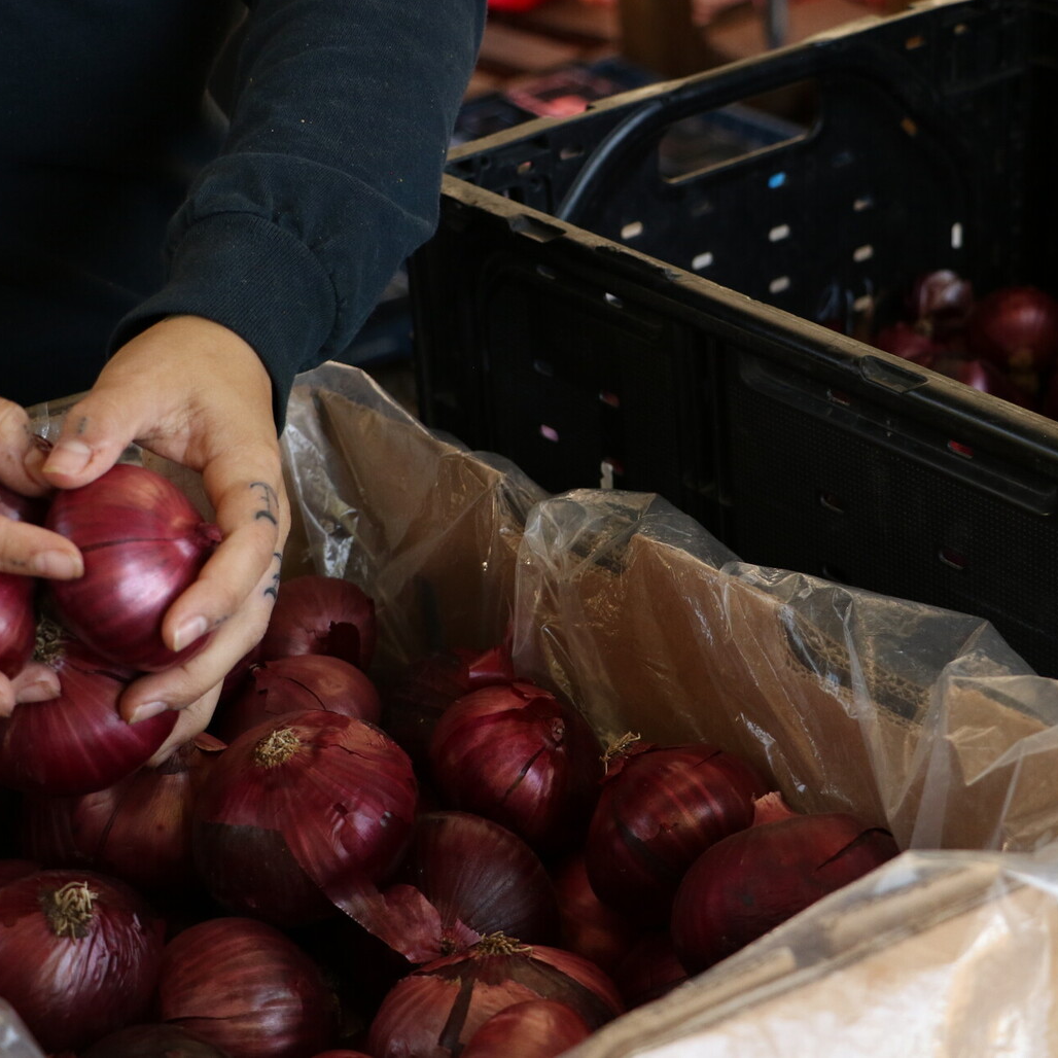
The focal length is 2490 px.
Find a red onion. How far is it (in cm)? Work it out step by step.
Location: (768, 880)
Endpoints: (671, 931), (883, 830)
Apparent size = √((883 − 671)² + (931 − 830)²) = 235 px
Physical size ≈ 8.0 cm
Distance = focal length × physical size / apparent size = 2490 × 8.0 / 235 = 84.8 cm
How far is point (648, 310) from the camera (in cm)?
104.8
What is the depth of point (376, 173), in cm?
92.0
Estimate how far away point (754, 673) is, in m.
0.951
